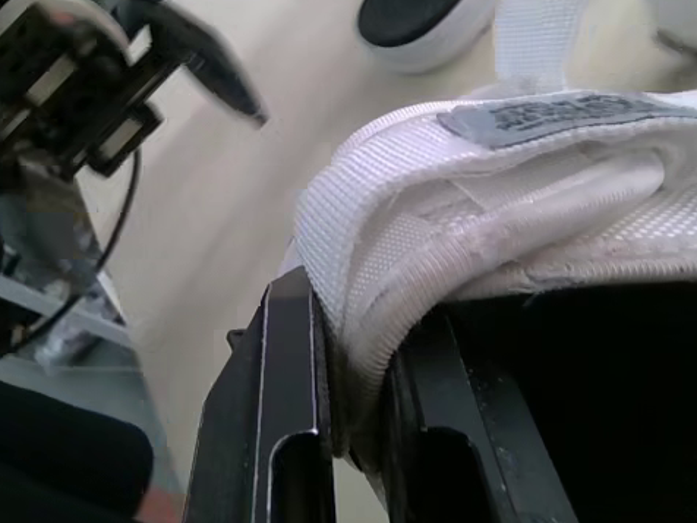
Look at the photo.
If you stretched a string from the surface at column 384, row 176 straight to the surface at column 242, row 349, how long would it be? 27 millimeters
Which of the surface at column 138, row 339 and the surface at column 384, row 176 is the camera farther from? the surface at column 138, row 339
Between the surface at column 12, row 135 and the surface at column 355, row 402, which is further from where the shot was taken? the surface at column 12, row 135
